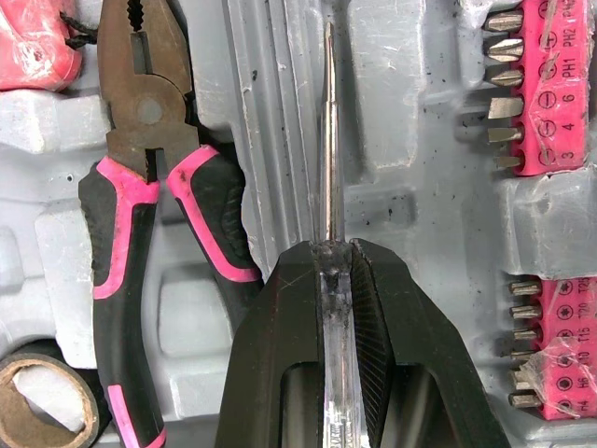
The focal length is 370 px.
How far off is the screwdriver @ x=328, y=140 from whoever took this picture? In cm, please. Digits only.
10.4
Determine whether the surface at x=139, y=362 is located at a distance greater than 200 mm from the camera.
No
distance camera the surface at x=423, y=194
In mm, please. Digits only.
112
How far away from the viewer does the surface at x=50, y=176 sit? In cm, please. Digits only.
11.7
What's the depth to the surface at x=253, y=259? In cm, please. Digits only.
11.4
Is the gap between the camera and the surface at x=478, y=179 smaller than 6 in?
Yes
